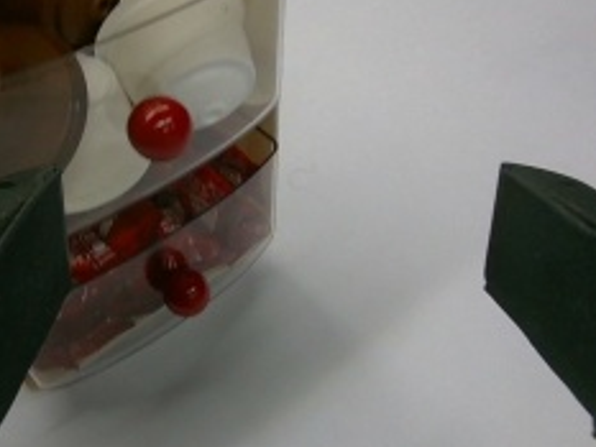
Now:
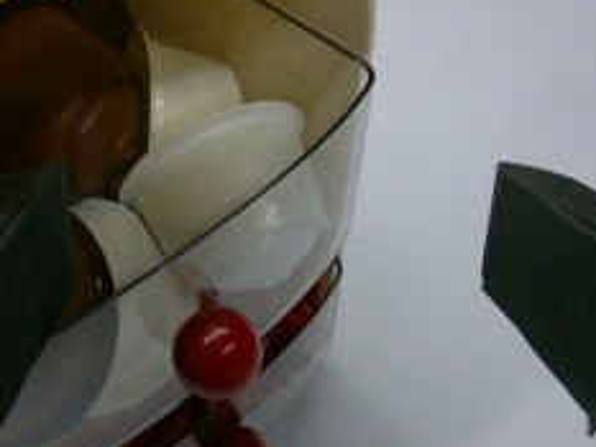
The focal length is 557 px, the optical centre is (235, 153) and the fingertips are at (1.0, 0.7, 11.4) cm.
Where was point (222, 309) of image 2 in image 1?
[162, 96]
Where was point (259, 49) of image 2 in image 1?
out of view
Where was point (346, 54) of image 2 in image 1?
out of view
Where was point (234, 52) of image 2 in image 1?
out of view
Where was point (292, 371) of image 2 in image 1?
[238, 251]
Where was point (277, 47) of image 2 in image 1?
out of view
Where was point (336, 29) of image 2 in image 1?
out of view
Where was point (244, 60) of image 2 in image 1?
out of view
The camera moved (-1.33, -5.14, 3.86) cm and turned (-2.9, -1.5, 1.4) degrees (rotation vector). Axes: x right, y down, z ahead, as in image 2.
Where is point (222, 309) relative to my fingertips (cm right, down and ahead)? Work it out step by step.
Same point in image 1: (162, 96)
Lens distortion: small
Corrected for the turn = (162, 96) rotated by (2.9, 1.5, -1.4) degrees = (175, 69)
Disparity in y = 69 - 309 = -240 px
Pixels from centre = 69 - 153 = -84 px
Depth = (focal length * move down - pixels from centre * move ahead) / disparity = (557 * (-5.14) - (-84) * 3.86) / (-240) = (-2862.98 - (-324.24)) / (-240) = -2538.74 / (-240) = 10.6 cm
Right of the camera = (x - centre x) * depth / focal length = (222 - 235) * 10.6 / 557 = -0.2 cm
Down from the camera = (y - centre y) * depth / focal length = (309 - 153) * 10.6 / 557 = 3.0 cm
From the fingertips = (right, down, depth) - fingertips = (-0.2, 3.0, 10.6) - (1.0, 0.7, 11.4) = (-1.2, 2.3, -0.8) cm
Between the fingers? no
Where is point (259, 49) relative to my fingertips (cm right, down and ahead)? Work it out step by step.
Same point in image 1: out of view, so can't triangulate
Depth by eye: about 15.0 cm
Right of the camera = (x - centre x) * depth / focal length = (259 - 235) * 15.0 / 557 = 0.6 cm
Down from the camera = (y - centre y) * depth / focal length = (49 - 153) * 15.0 / 557 = -2.8 cm
From the fingertips = (right, down, depth) - fingertips = (0.6, -2.8, 15.0) - (1.0, 0.7, 11.4) = (-0.4, -3.5, 3.6) cm
Between the fingers? no
